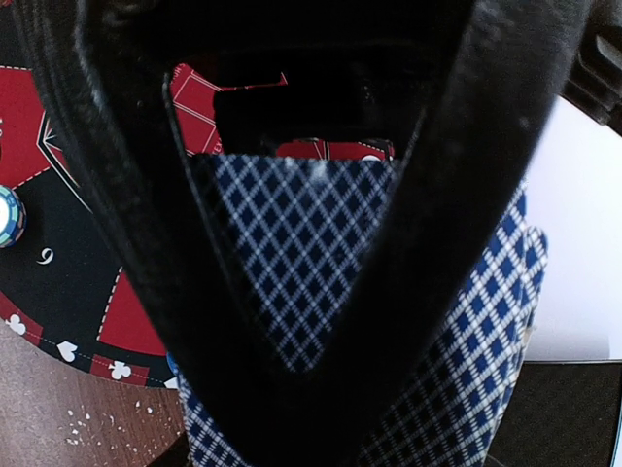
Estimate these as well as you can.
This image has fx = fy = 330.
Operator: nearer the camera? the spot at pixel x=45, y=364 or the spot at pixel x=355, y=85
1: the spot at pixel x=355, y=85
2: the spot at pixel x=45, y=364
Robot: 1
Operator: How far into the scene is the spot at pixel x=88, y=276, counting from the camera?
1: 41.8 centimetres
2: 19.3 centimetres
Robot: 2
Operator: Figure out whether the spot at pixel x=591, y=258 or the spot at pixel x=466, y=425 is nearer the camera.
1: the spot at pixel x=466, y=425
2: the spot at pixel x=591, y=258
Robot: 1
Operator: Less than 9 centimetres between the lens and the spot at pixel x=49, y=332?
1: Yes
2: No
Robot: 2
Operator: Give an estimate of the distance between the spot at pixel x=49, y=332 and the spot at pixel x=591, y=258.
1: 32.1 centimetres
2: 64.5 centimetres
3: 129.5 centimetres
Robot: 2
Operator: Estimate the true distance between the spot at pixel x=88, y=276 and the spot at pixel x=138, y=325.
1: 5.0 centimetres
2: 9.7 centimetres
3: 2.6 centimetres
4: 18.9 centimetres
Robot: 1
Operator: Let me know the depth of the spot at pixel x=138, y=325.
1: 12.3 centimetres
2: 20.7 centimetres
Robot: 2
